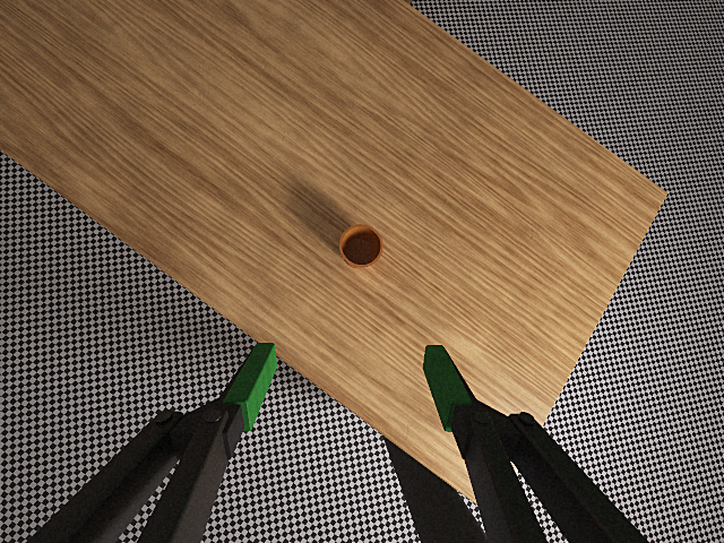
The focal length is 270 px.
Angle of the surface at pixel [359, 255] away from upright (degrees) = 90
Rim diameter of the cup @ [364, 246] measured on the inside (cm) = 4.5
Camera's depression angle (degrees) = 80
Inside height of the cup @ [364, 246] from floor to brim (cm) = 3.8
